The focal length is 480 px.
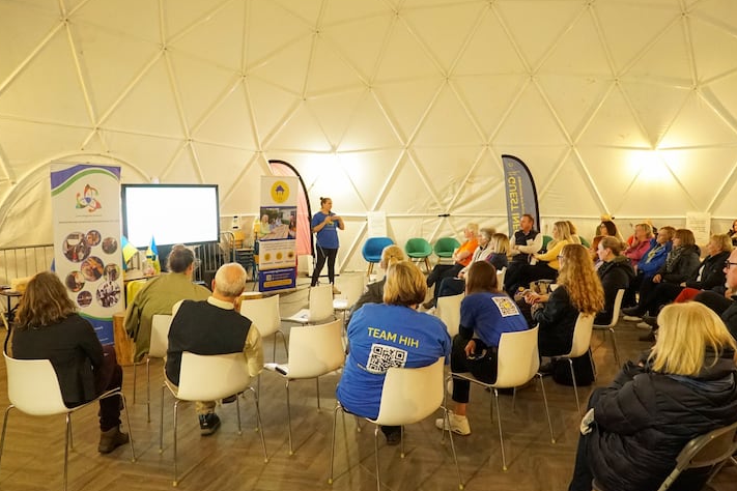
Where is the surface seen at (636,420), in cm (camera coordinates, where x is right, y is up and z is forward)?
(123, -80, 218)

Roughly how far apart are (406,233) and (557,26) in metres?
5.75

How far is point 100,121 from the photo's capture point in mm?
8215

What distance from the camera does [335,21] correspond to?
10587 millimetres

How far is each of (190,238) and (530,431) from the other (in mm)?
7253

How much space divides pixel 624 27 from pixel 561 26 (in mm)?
1219

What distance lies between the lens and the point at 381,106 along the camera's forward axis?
11.7 metres

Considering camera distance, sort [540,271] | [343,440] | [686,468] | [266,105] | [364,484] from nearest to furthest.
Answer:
[686,468], [364,484], [343,440], [540,271], [266,105]

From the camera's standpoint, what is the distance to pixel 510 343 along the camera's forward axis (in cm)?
347

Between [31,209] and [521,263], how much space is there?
295 inches

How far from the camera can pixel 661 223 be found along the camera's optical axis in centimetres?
1054

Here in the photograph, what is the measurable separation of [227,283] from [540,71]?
31.7 feet

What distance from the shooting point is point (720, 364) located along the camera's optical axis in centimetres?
207

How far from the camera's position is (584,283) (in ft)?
13.7

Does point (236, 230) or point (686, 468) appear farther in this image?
point (236, 230)

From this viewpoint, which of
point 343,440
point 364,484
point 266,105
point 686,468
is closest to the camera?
point 686,468

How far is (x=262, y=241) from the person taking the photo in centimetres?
900

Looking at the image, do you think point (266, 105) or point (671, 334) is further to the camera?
point (266, 105)

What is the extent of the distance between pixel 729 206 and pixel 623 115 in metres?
2.82

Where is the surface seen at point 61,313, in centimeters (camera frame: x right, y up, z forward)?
(-200, -44, 321)

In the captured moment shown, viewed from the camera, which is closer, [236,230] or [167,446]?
[167,446]

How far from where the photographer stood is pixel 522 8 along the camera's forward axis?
9.93 meters

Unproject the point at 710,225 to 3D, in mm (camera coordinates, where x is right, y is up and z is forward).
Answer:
(7145, 423, 9834)
